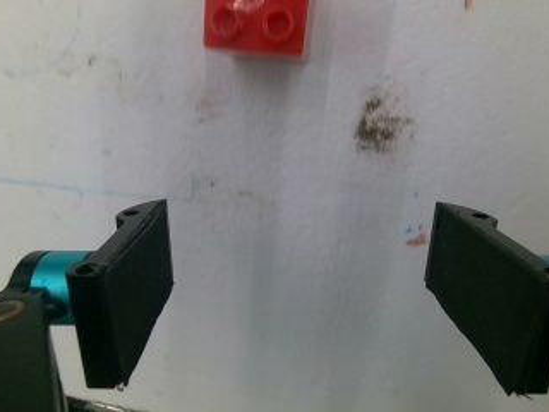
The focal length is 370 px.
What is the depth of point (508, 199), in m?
0.15
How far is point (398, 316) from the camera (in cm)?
17.6
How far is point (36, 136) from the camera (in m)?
0.18
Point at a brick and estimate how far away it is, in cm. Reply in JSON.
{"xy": [258, 28], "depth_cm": 11.0}
